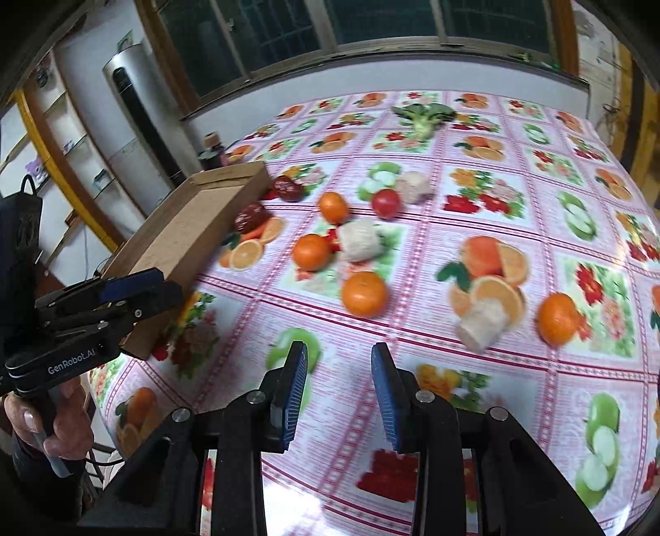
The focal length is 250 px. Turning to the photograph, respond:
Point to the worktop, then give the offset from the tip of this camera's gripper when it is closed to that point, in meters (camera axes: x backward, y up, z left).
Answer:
(474, 363), offset (-0.015, -0.016, -0.090)

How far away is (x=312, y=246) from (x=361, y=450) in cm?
15.8

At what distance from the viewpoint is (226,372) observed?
0.183 m

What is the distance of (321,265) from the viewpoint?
0.215 metres

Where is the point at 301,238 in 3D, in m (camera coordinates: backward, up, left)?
(-0.219, 0.040, 0.031)

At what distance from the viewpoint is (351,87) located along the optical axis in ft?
3.533

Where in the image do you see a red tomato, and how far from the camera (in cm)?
[386,203], 22.5 cm

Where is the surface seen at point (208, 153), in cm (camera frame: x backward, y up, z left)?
(-40.7, 25.5, 25.2)

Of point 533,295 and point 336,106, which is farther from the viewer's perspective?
point 336,106

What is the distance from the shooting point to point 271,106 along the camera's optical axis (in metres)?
1.320

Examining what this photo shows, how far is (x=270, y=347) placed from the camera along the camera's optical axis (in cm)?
19.0

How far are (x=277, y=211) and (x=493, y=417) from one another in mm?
298

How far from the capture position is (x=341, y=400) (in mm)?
153

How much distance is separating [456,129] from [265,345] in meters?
0.432

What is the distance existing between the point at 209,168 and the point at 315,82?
3.797ft

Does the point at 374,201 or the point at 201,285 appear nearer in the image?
the point at 374,201

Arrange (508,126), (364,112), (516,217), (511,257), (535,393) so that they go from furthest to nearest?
(364,112) → (508,126) → (516,217) → (511,257) → (535,393)

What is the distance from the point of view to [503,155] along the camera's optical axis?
269 mm

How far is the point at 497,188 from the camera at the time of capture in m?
0.232
